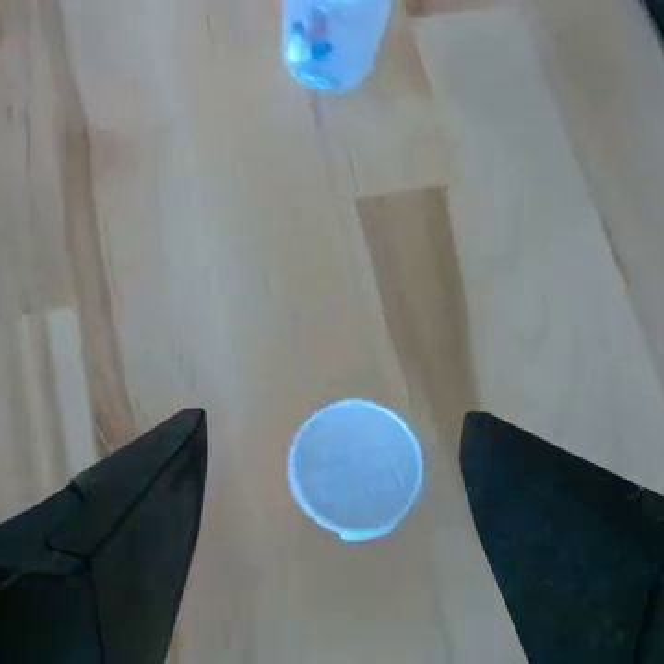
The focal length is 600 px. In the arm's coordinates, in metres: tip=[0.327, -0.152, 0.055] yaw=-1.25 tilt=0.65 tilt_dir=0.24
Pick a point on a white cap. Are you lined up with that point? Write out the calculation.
White cap: pixel (355, 458)
Where the gripper would land if lowered straight down: (341, 446)
Offset right in the image: about 0.003 m
Offset up in the image: about -0.002 m
Image right, in the arm's axes = (cos(yaw), sin(yaw)) = (cos(-1.25), sin(-1.25)) = (0.315, -0.949)
Image up, in the arm's axes = (-sin(yaw), cos(yaw)) = (0.949, 0.315)
Move = offset right * image right + offset up * image up = 0.003 * (0.315, -0.949) + (-0.002) * (0.949, 0.315) = (-0.001, -0.003) m
New position = tip + move = (0.327, -0.152) + (-0.001, -0.003) = (0.326, -0.155) m
Distance to move = sqrt((-0.001)^2 + (-0.003)^2) = 0.003 m
Lined up (within 0.02 m)? 0.003 < 0.02, so yes
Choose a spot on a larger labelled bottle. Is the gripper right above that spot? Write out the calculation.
Larger labelled bottle: pixel (334, 28)
Where the gripper would land if lowered straight down: (341, 446)
Offset right in the image: about 0.006 m
Offset up in the image: about 0.131 m
Image right, in the arm's axes = (cos(yaw), sin(yaw)) = (cos(-1.25), sin(-1.25)) = (0.315, -0.949)
Image up, in the arm's axes = (-sin(yaw), cos(yaw)) = (0.949, 0.315)
Move = offset right * image right + offset up * image up = 0.006 * (0.315, -0.949) + 0.131 * (0.949, 0.315) = (0.126, 0.036) m
New position = tip + move = (0.327, -0.152) + (0.126, 0.036) = (0.453, -0.116) m
Distance to move = sqrt(0.126^2 + 0.036^2) = 0.131 m
Lined up (within 0.02 m)? 0.131 >= 0.02, so no
